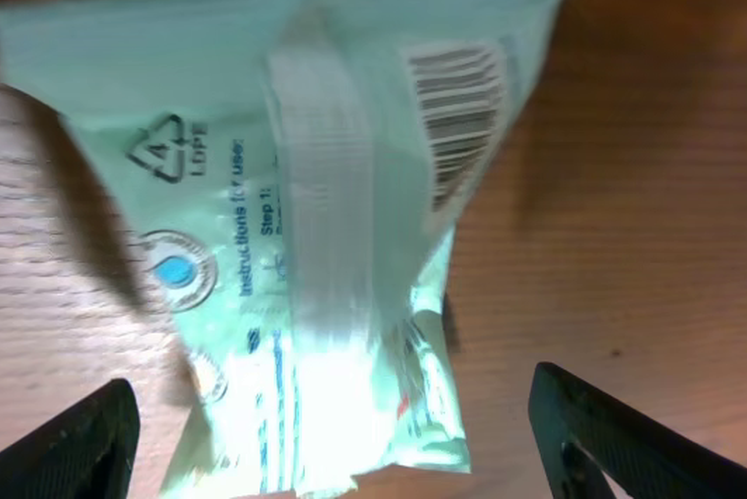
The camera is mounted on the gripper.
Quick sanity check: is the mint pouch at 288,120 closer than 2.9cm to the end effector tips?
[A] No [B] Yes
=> [A] No
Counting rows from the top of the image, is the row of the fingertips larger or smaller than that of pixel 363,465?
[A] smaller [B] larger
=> [A] smaller
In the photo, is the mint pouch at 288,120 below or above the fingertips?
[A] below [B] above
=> [B] above
